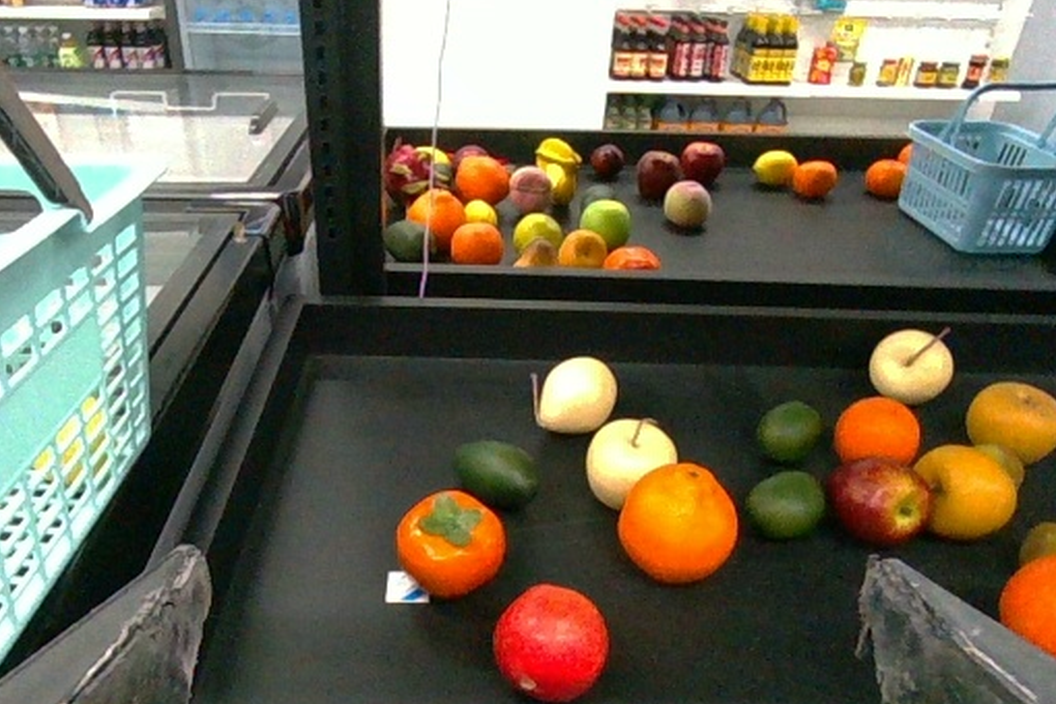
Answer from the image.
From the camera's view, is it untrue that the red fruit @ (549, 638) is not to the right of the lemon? no
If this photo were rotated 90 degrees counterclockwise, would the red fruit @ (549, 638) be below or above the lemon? below
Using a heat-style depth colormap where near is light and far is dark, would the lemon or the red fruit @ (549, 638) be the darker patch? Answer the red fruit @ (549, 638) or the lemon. the lemon
